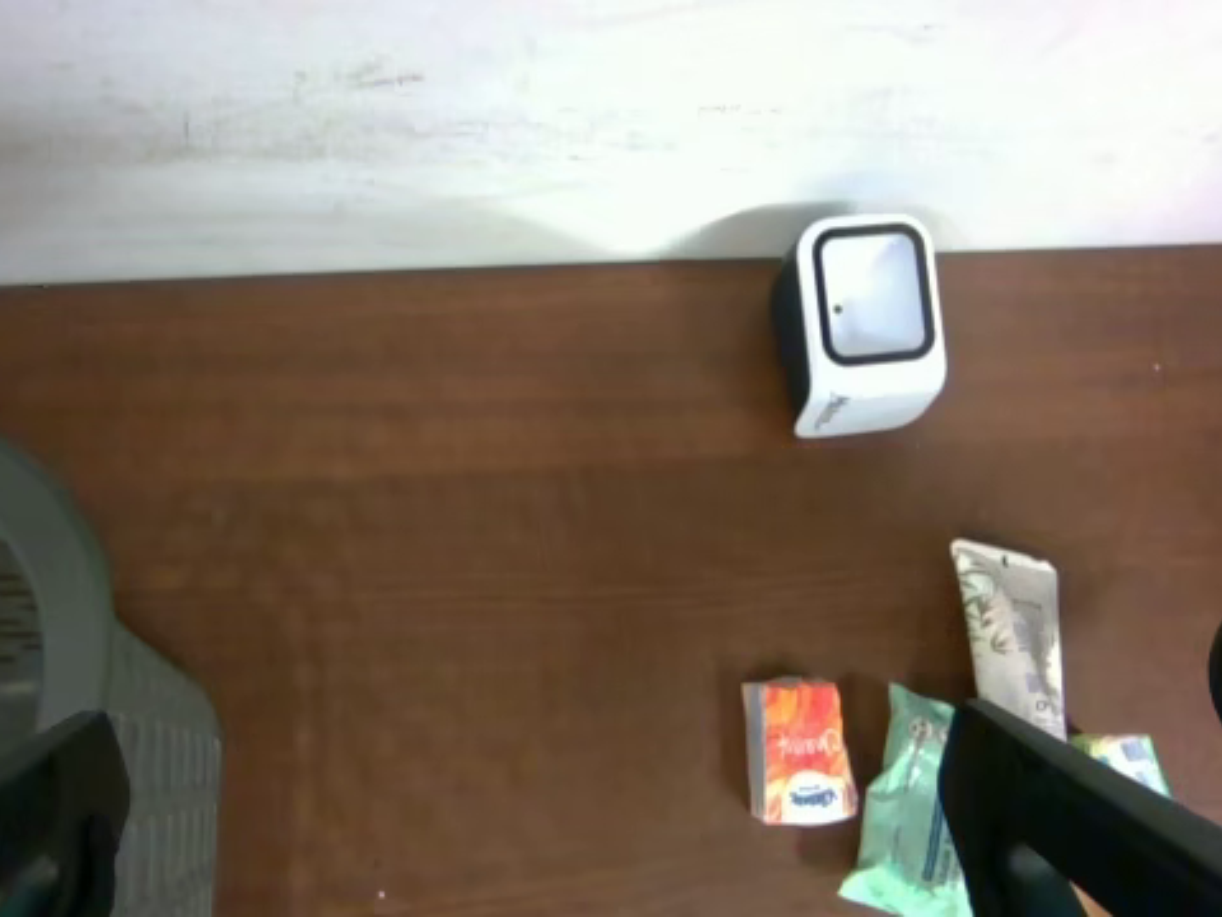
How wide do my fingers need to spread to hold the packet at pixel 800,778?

Approx. 5.4 cm

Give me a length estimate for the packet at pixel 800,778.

Approx. 7.9 cm

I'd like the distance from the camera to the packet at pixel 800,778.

Approx. 45.9 cm

